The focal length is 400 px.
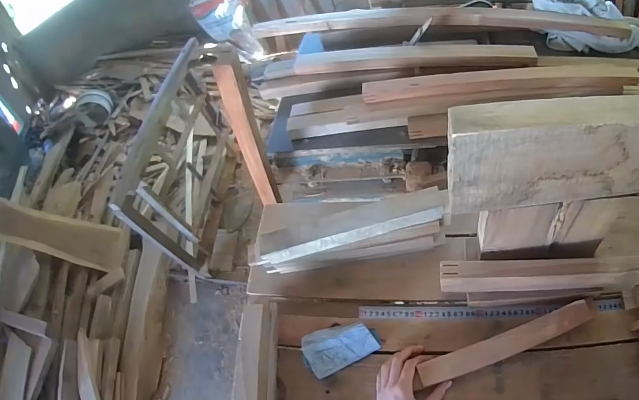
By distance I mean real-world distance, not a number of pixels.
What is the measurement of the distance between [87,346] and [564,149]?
2.097m

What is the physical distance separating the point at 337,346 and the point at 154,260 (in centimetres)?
168.1

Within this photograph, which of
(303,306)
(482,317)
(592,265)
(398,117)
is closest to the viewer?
(592,265)

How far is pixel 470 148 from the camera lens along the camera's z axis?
0.355 meters

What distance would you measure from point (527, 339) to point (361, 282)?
0.292 metres

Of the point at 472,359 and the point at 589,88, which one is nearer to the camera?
the point at 472,359

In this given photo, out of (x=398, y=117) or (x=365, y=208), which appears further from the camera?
(x=398, y=117)

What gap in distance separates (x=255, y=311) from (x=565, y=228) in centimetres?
48.1

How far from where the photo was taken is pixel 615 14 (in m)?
0.823

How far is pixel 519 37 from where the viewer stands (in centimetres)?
97.4

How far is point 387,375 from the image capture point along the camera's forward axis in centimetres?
53.3

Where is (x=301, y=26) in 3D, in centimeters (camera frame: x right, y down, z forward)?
(-7.7, -53.6, 116.2)

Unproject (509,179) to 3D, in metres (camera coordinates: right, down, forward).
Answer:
(0.200, -0.022, 0.386)

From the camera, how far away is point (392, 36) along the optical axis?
103.5 cm

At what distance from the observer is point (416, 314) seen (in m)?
0.614

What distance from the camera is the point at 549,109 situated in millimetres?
327

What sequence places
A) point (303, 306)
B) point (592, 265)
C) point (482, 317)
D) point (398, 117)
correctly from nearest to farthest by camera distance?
point (592, 265), point (482, 317), point (303, 306), point (398, 117)

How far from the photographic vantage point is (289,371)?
2.041 ft

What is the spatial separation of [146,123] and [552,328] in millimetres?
1340

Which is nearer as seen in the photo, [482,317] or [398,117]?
[482,317]

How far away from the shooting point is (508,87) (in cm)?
79.0

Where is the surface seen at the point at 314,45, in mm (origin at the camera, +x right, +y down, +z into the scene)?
(-31, -472, 1163)

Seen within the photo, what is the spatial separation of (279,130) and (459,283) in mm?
654
